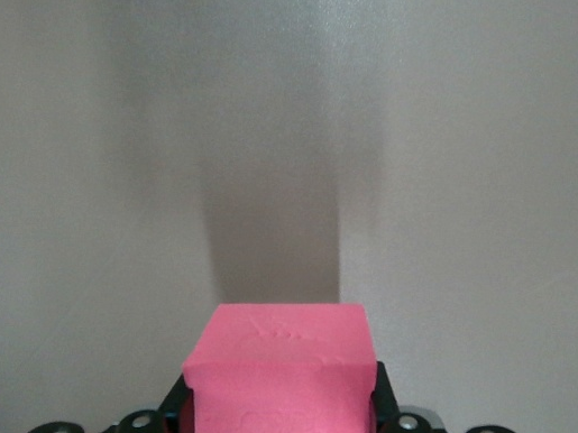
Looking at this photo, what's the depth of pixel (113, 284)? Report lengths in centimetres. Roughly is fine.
I'd say 24 centimetres.
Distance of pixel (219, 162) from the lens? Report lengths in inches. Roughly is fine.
It's 9 inches away.
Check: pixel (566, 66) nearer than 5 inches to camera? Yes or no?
no
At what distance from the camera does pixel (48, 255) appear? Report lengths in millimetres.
Maybe 244 millimetres.
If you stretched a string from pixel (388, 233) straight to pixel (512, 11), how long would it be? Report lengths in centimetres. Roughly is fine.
Looks like 13 centimetres.
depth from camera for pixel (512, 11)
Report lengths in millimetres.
Maybe 219 millimetres.
